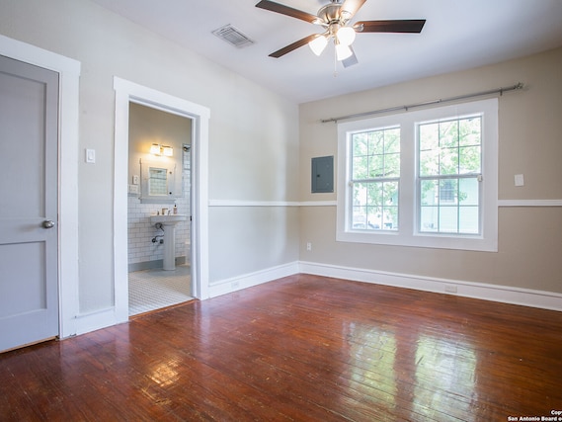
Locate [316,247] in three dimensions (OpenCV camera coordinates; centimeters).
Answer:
(57, 60, 487)

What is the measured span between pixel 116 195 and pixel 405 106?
3679mm

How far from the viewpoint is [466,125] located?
372cm

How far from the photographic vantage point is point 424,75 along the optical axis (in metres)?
3.89

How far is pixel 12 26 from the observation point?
211cm

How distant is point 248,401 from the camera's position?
1.62 metres

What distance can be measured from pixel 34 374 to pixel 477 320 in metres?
3.57

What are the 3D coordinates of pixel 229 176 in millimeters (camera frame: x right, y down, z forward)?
(-659, -441, 3801)

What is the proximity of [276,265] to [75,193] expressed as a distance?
112 inches

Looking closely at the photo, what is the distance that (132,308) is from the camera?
10.1ft

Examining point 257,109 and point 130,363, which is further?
point 257,109

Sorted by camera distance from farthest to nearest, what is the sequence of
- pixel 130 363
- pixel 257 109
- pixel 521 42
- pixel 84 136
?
pixel 257 109 > pixel 521 42 > pixel 84 136 > pixel 130 363

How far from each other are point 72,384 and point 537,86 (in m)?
4.92

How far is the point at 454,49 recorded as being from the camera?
3.23 metres

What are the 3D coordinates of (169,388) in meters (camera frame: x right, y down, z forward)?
(-0.65, 1.03, 1.72)

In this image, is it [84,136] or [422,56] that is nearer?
[84,136]

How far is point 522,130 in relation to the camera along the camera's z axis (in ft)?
11.0

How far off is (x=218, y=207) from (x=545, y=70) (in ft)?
12.8

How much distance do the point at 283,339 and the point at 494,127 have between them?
3.34m

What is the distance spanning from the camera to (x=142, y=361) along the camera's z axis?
204cm

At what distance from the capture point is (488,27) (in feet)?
9.24

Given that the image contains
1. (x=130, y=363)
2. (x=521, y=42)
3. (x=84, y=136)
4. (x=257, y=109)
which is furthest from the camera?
(x=257, y=109)

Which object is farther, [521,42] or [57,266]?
[521,42]
